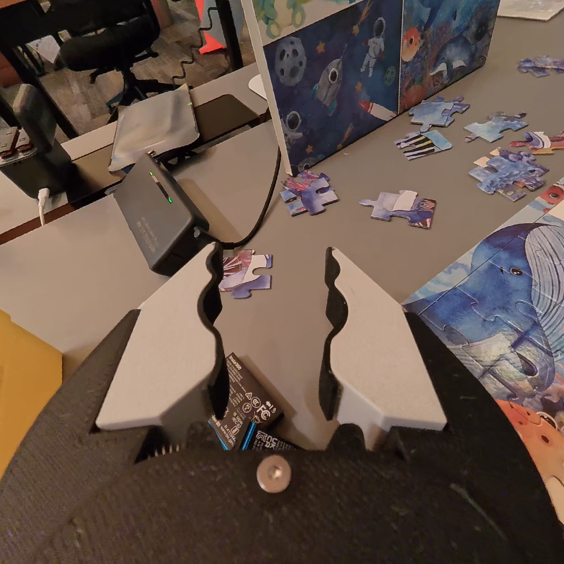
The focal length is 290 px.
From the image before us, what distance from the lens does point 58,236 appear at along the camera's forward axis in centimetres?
29.8

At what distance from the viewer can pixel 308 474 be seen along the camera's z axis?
0.051m

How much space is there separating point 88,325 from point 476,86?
1.569 ft

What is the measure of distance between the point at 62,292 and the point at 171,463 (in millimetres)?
269

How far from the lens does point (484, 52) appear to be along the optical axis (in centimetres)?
34.3

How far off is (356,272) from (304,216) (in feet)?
0.522

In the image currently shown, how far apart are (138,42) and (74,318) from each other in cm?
198.7

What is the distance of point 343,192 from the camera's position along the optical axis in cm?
27.2

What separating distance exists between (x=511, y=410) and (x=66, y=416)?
0.657 feet

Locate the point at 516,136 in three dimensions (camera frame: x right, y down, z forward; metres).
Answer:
(0.227, -0.142, 0.278)

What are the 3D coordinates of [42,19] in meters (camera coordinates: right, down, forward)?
(-0.909, -0.999, 1.068)

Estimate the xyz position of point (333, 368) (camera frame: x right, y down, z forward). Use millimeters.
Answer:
(13, 22, 75)

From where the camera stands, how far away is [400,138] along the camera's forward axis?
0.303 meters

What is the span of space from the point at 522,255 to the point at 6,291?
0.435m

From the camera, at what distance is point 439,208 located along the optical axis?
244mm

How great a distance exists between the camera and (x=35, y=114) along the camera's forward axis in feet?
0.952

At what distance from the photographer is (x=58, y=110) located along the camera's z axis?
4.754 feet

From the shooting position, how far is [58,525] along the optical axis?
0.047 m
